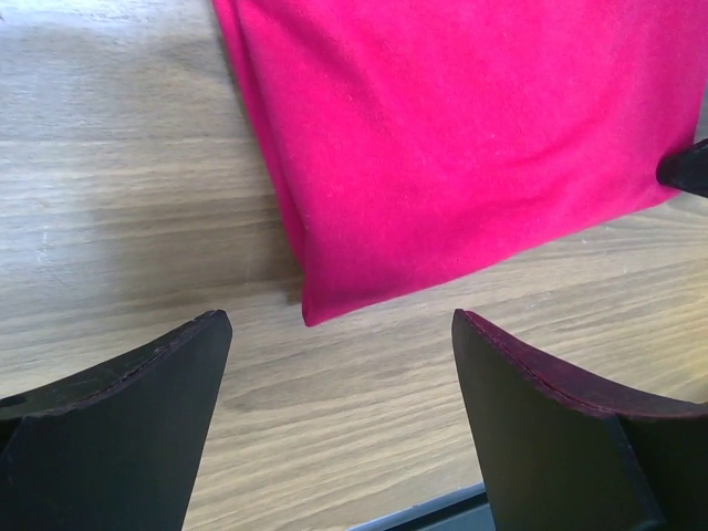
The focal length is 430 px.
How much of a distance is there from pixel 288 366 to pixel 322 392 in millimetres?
24

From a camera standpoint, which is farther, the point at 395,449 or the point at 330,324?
the point at 395,449

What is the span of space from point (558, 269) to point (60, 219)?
22.3 cm

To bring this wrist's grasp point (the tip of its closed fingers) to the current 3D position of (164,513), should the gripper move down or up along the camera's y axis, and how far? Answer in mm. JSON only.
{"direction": "down", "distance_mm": 41}

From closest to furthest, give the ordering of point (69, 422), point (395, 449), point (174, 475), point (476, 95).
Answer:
point (69, 422) < point (174, 475) < point (476, 95) < point (395, 449)

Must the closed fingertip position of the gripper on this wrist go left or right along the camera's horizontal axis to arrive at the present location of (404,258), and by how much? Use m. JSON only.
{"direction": "right", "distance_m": 0.025}

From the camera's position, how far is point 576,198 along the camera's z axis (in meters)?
0.20

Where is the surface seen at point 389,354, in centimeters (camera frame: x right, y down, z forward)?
(1.6, 4.0, 21.0)

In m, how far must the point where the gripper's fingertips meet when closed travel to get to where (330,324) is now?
0.04

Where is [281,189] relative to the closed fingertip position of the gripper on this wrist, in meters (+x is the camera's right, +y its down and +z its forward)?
(-0.021, -0.046, 0.007)

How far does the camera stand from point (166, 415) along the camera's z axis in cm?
10.3

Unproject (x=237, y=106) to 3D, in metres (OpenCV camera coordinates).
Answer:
(-0.039, -0.054, 0.142)

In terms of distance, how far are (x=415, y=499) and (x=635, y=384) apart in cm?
18.2

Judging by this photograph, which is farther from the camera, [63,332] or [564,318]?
[564,318]

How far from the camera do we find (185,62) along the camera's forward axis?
132 mm

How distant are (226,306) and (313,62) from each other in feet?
0.31

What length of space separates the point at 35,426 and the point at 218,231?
101 mm

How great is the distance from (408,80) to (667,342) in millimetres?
277

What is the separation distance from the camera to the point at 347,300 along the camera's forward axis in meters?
0.18

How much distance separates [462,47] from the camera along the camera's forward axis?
0.16 metres

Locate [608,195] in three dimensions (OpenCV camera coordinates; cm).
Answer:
(12.5, -3.8, 21.3)

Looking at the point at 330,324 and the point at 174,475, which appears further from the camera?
the point at 330,324

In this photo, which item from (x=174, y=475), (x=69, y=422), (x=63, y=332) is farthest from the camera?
(x=63, y=332)

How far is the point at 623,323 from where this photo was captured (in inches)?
10.78

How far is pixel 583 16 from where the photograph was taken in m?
0.18

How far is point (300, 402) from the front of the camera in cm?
20.0

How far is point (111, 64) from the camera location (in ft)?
0.41
